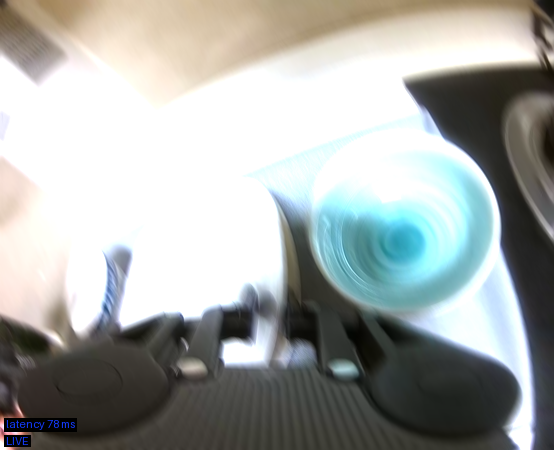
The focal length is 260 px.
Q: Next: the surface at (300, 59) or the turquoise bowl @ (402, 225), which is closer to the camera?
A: the turquoise bowl @ (402, 225)
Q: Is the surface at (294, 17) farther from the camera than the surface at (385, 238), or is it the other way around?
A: the surface at (294, 17)
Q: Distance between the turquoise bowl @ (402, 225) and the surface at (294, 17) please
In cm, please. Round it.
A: around 29 cm
